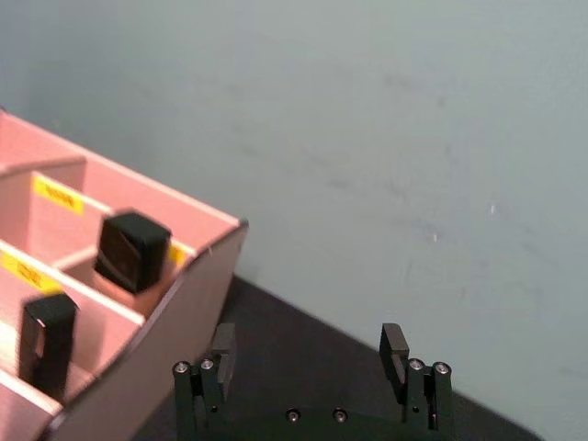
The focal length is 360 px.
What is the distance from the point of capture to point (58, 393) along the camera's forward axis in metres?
0.196

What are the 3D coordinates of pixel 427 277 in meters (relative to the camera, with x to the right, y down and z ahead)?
(0.152, 0.064, 0.404)

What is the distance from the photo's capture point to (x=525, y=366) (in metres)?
0.391

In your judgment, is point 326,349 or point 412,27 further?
point 326,349

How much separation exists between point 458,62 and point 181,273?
31.6 cm

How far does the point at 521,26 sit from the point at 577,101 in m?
0.083

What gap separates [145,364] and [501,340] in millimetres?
366

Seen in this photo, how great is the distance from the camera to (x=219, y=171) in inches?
18.25

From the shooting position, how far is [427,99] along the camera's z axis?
1.179ft

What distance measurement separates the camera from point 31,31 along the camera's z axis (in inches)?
20.21

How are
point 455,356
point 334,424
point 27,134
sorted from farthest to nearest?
1. point 455,356
2. point 27,134
3. point 334,424

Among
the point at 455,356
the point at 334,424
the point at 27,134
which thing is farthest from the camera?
the point at 455,356

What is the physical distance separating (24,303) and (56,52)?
1.575ft

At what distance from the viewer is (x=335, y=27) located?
0.372 meters

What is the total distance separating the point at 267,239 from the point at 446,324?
0.233 metres

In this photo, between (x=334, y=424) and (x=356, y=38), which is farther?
(x=356, y=38)

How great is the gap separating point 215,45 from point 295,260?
0.275 metres

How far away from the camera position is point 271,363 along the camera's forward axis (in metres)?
0.356

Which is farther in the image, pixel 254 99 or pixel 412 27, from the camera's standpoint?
pixel 254 99

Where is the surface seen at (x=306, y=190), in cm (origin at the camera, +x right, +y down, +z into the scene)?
(1.7, -3.5, 42.9)

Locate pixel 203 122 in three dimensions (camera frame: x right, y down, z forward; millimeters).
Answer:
(-111, -123, 454)

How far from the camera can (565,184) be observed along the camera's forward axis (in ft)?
1.103

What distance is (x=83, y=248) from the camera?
28.8 cm
